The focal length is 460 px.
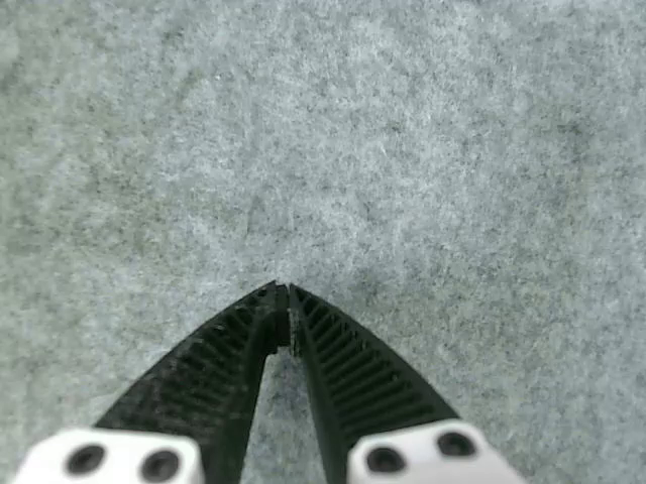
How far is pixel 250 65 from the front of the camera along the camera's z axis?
5.70 inches

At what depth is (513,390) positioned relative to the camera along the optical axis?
0.146 m

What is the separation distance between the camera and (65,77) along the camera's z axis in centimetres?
14.0

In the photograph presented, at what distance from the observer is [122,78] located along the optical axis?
0.141 metres

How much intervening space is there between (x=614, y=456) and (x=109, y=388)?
0.524ft

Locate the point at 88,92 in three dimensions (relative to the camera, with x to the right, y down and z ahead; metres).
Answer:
(-0.069, -0.044, 0.140)

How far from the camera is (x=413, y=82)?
14.9 centimetres

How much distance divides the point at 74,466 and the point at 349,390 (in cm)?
4.8

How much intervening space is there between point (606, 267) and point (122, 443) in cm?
15.0

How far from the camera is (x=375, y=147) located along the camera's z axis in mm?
147

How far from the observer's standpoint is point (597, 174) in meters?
0.152

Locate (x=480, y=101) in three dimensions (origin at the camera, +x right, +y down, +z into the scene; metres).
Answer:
(0.054, -0.044, 0.150)

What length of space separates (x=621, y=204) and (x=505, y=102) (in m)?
0.052

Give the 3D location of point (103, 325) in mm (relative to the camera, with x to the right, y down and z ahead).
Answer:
(-63, 27, 136)

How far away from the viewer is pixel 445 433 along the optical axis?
0.251 feet

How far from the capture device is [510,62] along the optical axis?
0.496ft

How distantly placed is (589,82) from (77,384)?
0.187 meters

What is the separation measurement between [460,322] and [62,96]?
0.464ft
